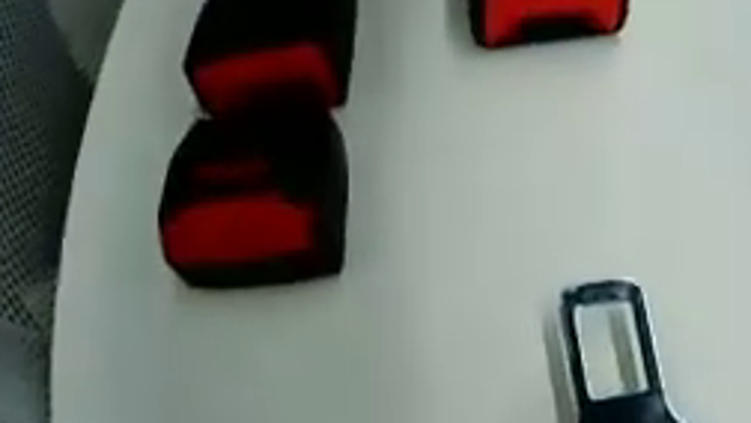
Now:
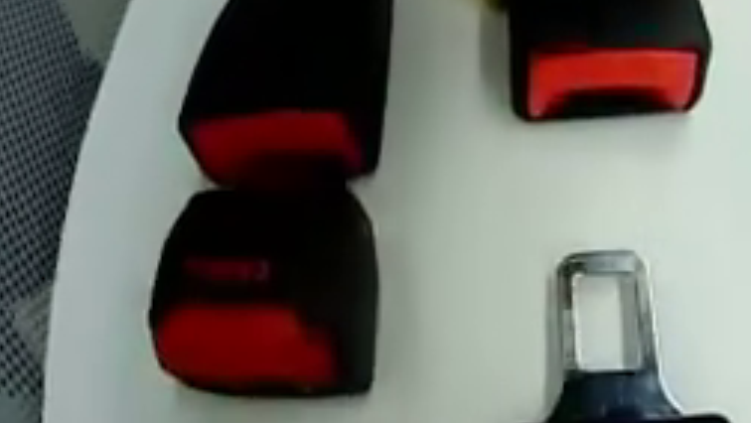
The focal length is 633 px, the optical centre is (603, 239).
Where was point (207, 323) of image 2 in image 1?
[210, 215]
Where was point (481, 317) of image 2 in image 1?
[442, 212]
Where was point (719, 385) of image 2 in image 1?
[652, 260]
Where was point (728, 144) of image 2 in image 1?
[653, 66]
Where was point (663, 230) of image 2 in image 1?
[597, 136]
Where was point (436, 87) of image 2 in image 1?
[400, 35]
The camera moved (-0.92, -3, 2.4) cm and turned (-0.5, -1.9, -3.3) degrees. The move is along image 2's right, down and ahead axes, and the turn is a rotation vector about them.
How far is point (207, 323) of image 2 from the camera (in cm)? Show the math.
In image 1: (210, 215)
Lens distortion: too large to triangulate
Depth ≈ 11.6 cm
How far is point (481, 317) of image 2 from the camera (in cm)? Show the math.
In image 1: (442, 212)
Lens distortion: small
Corrected for the turn = (442, 212) rotated by (0.5, 1.9, 3.3) degrees = (466, 198)
Disparity in y = 198 − 317 = -119 px
Pixels from centre = 198 − 239 = -41 px
Depth = (focal length × move down − pixels from centre × move ahead) / disparity = (633 × (-3) − (-41) × 2.4) / (-119) = (-1899 − (-98.4)) / (-119) = -1800.6 / (-119) = 15.1 cm
